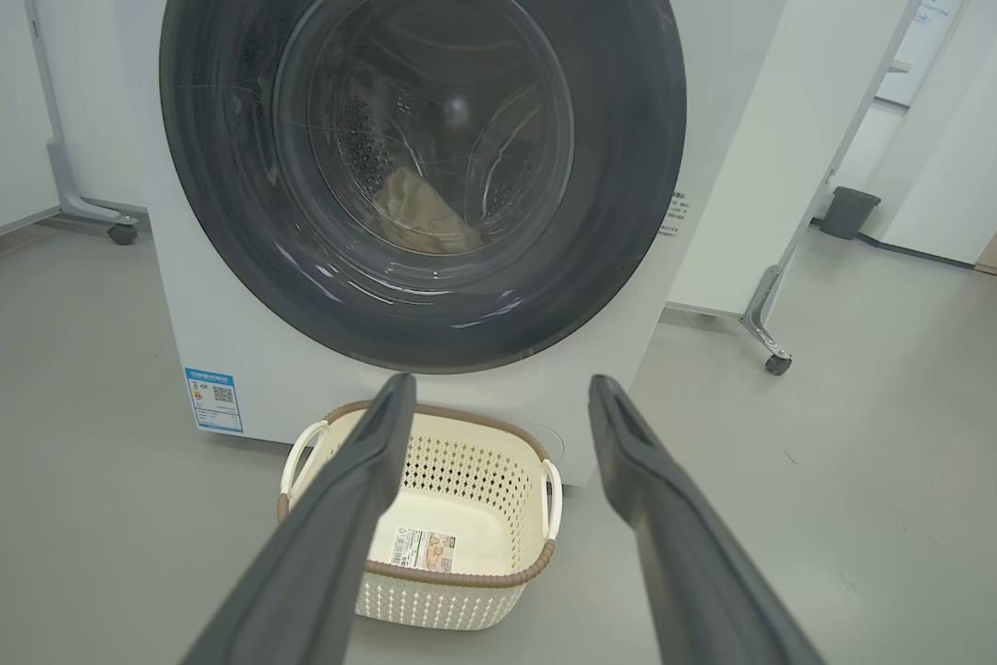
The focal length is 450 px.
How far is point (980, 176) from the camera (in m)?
2.897
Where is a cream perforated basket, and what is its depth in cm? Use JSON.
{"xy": [478, 469], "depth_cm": 63.2}
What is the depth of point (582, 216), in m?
0.454
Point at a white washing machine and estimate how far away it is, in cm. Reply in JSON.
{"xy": [330, 126], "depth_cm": 48.2}
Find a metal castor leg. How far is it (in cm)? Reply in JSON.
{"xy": [121, 234], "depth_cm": 114.4}
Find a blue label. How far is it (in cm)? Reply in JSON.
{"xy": [211, 386], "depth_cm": 60.3}
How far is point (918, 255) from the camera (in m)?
3.205
